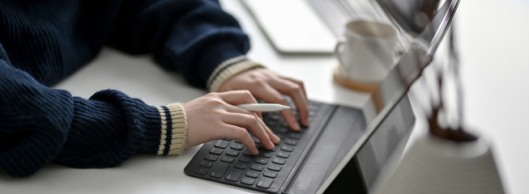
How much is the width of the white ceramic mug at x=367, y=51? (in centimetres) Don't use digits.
ten centimetres
